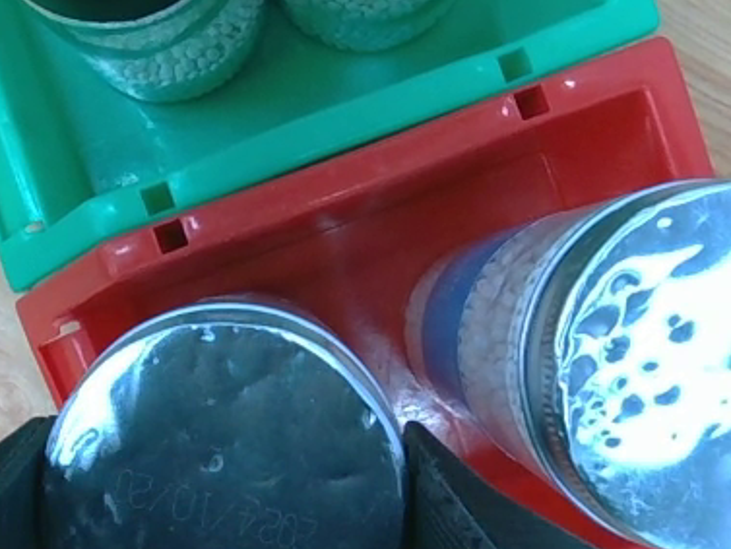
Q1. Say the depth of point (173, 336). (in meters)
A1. 0.118 meters

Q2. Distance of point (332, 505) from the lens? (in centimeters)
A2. 11.8 centimeters

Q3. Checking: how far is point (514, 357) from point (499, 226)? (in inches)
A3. 5.6 inches

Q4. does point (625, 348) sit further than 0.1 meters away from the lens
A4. Yes

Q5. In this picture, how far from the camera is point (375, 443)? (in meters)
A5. 0.120 meters

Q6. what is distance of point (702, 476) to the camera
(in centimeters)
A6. 12.5 centimeters

